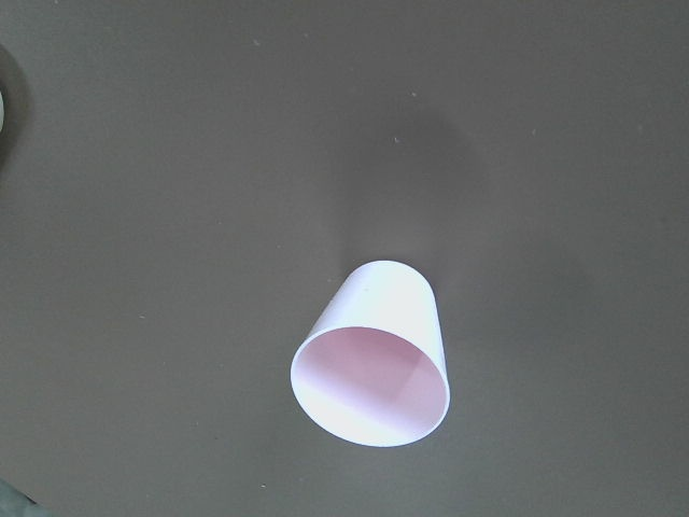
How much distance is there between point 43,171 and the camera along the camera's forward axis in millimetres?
316

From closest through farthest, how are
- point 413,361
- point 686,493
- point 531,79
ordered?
point 531,79
point 413,361
point 686,493

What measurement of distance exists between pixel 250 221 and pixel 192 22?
11.1 cm

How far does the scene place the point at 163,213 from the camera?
313mm

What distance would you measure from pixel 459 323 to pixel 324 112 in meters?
0.15

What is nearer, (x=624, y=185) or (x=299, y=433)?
(x=624, y=185)

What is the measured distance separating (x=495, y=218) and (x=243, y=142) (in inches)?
5.74

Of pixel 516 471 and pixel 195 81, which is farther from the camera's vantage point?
pixel 516 471

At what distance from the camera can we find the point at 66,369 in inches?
15.76

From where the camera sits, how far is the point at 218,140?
284 mm

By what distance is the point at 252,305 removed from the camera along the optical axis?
0.33 metres

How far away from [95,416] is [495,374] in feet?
1.07

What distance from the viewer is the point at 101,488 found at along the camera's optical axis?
470 mm

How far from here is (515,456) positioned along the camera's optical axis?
0.35 metres

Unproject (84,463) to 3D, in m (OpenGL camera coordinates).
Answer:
(-0.238, -0.185, -0.456)

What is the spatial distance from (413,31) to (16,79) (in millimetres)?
230

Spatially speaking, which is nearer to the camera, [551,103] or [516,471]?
[551,103]

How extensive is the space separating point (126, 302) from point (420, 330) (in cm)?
22.4

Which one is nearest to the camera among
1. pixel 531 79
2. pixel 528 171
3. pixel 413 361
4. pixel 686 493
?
pixel 531 79

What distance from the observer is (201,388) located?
380mm

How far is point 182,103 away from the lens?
0.911 feet

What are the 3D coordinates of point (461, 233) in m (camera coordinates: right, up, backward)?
(0.065, 0.016, -0.282)

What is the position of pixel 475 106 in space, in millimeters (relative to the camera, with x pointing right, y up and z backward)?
(65, 77, -249)
